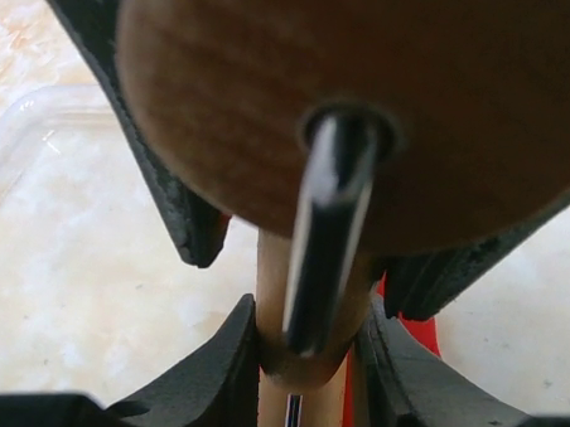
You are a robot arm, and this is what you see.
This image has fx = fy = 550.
Question: Find the depth of pixel (207, 413).
Answer: 0.071 m.

Question: How long would a straight line from pixel (20, 315) to pixel (477, 304) be?
Answer: 0.197 m.

Question: Pixel (394, 222) and pixel (207, 413): distance?
Answer: 0.036 m.

Question: How far is pixel (394, 222) from me, looking through this camera?
Answer: 0.060 m.

Question: I'm checking: pixel (20, 315) further than 0.14 m from the camera?
Answer: Yep.

